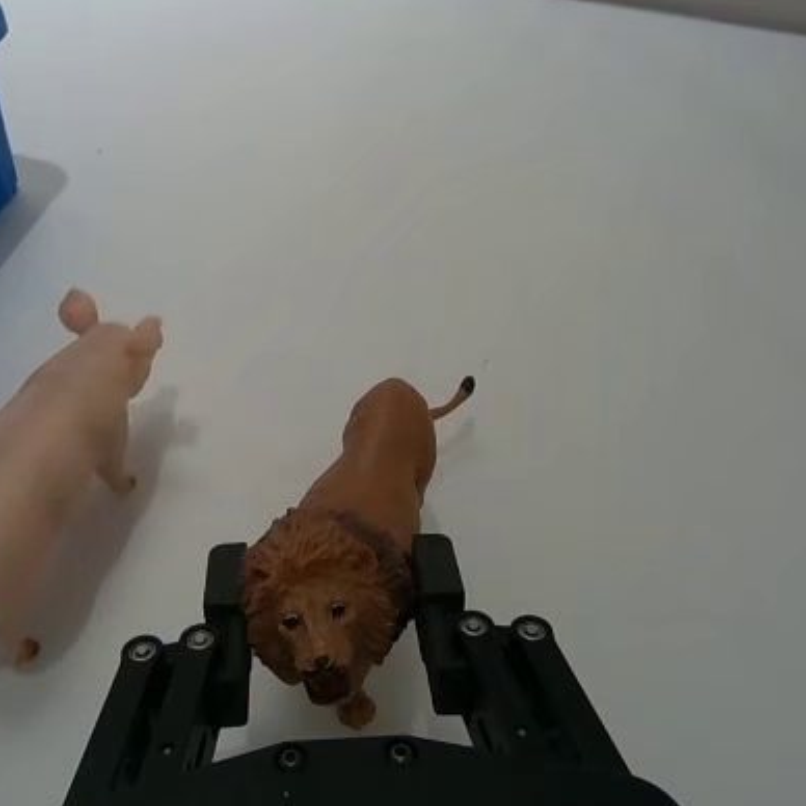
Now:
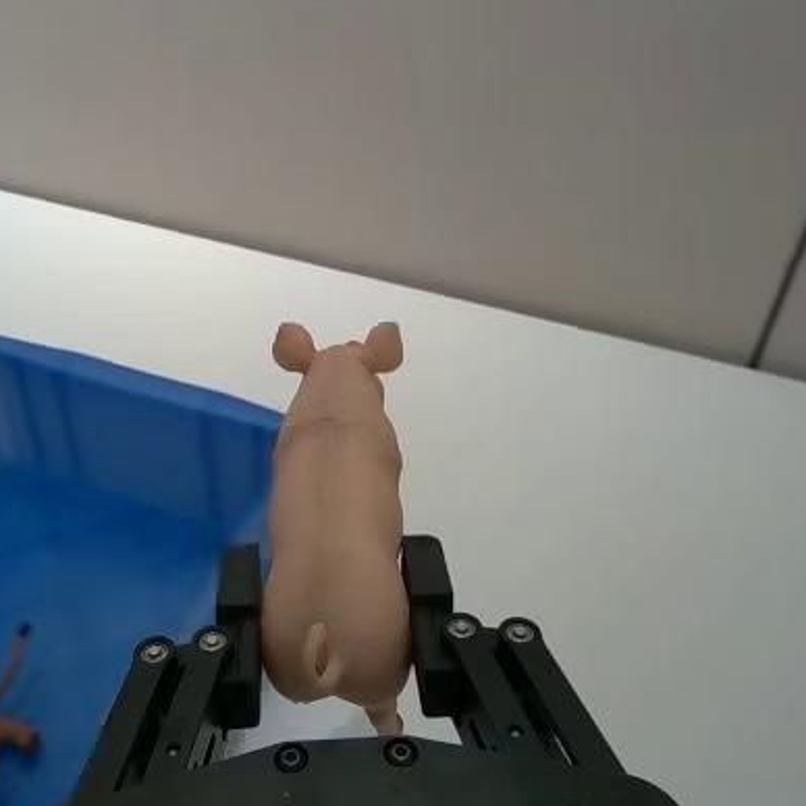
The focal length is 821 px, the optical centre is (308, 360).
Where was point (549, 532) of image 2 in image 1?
[303, 144]
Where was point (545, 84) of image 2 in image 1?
out of view
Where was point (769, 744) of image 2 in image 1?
[503, 302]
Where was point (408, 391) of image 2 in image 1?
[166, 30]
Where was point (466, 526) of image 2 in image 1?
[213, 144]
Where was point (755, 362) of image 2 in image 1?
out of view
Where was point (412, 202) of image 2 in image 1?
out of view
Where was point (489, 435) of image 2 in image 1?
[251, 64]
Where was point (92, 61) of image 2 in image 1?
out of view
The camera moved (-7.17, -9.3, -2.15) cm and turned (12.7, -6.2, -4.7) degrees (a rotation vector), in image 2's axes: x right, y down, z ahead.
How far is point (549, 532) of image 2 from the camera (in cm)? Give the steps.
In image 1: (303, 144)
Lens distortion: small
With the camera's turn undone = (303, 144) rotated by (-12.7, 6.2, 4.7) degrees = (401, 334)
Shift in y = 334 - 532 = -198 px
Pixels from centre = 334 - 360 = -26 px
Depth = (focal length × move down - pixels from centre × move ahead) / shift = (821 × (-9.3) - (-26) × (-2.15)) / (-198) = (-7635.3 - 55.9) / (-198) = -7691.2 / (-198) = 38.8 cm
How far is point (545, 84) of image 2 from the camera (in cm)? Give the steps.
In image 1: out of view, so can't triangulate
Estimated depth ≈ 46.3 cm
